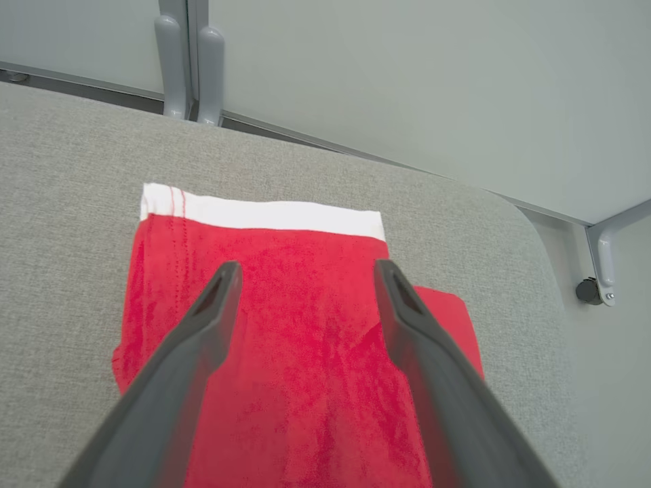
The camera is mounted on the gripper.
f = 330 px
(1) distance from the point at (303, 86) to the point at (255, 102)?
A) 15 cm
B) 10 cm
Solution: B)
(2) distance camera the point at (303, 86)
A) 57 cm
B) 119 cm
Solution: A)
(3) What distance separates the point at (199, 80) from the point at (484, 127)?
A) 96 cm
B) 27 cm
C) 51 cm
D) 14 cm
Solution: C)
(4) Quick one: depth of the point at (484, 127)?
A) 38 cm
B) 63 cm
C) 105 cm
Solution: B)
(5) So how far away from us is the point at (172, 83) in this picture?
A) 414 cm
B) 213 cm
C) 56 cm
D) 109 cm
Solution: C)
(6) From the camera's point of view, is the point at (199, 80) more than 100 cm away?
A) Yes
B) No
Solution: B)
